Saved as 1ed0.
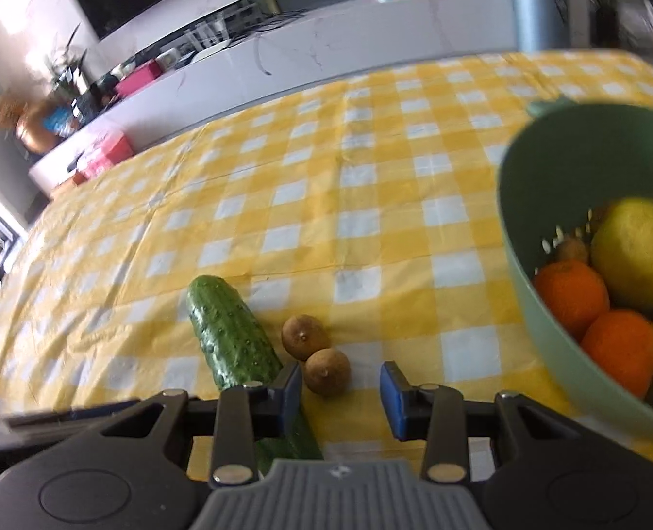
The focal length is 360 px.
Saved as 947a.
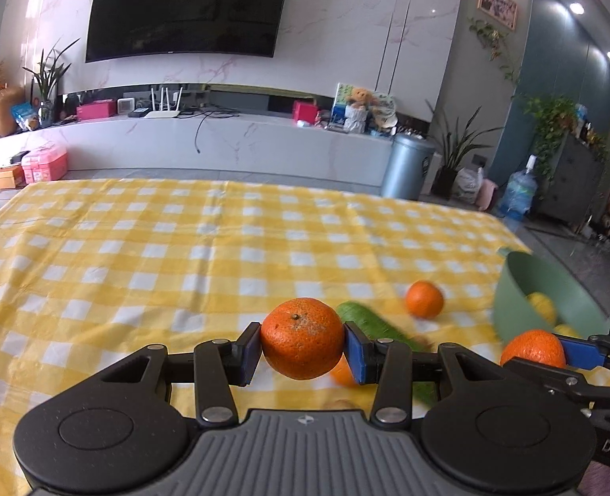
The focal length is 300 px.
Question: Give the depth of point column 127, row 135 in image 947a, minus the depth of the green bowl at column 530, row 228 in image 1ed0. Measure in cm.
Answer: 122.2 centimeters

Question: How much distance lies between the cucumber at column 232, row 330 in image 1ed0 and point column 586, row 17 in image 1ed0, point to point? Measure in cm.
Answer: 189.8 centimeters

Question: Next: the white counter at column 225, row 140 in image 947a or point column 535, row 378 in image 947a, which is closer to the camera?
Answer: point column 535, row 378 in image 947a

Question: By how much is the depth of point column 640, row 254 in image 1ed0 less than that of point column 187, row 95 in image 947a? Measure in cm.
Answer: 142.7 centimeters

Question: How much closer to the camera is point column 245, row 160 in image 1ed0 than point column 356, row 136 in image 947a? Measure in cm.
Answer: 128.4 centimeters

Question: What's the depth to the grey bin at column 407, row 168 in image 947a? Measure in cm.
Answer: 156.2 centimeters

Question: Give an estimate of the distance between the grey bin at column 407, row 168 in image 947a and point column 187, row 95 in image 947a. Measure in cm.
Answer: 138.5 centimeters

